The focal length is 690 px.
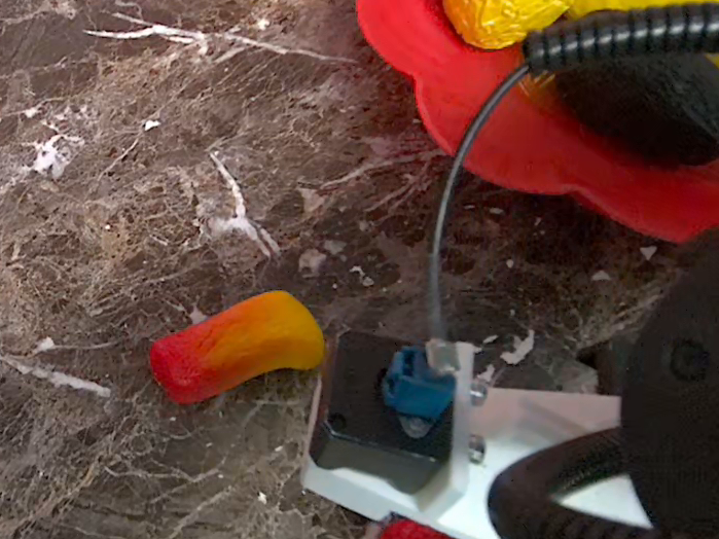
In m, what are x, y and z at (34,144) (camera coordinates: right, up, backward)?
(-0.188, 0.070, -0.377)

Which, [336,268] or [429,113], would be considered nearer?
[336,268]

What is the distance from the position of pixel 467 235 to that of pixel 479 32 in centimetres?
11.6

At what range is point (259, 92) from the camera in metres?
0.423

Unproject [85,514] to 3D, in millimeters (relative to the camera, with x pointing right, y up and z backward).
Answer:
(-121, -106, -298)

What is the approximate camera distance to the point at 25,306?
33.3 centimetres

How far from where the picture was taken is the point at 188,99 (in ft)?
1.351

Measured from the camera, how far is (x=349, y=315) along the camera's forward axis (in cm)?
37.0

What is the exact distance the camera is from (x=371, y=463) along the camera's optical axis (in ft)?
0.693

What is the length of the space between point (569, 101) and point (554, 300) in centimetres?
10.9

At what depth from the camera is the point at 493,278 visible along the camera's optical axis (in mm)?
397

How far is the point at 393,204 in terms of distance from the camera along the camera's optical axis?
0.405 m

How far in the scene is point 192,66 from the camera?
1.392 ft

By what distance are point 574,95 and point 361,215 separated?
128 mm

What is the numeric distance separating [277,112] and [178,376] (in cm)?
17.2

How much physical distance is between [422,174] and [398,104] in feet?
0.155

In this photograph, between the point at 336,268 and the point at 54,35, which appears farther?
the point at 54,35

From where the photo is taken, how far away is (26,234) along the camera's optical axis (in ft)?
1.151

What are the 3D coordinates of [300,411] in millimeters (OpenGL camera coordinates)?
(-29, -63, -342)

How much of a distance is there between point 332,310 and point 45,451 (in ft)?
0.516
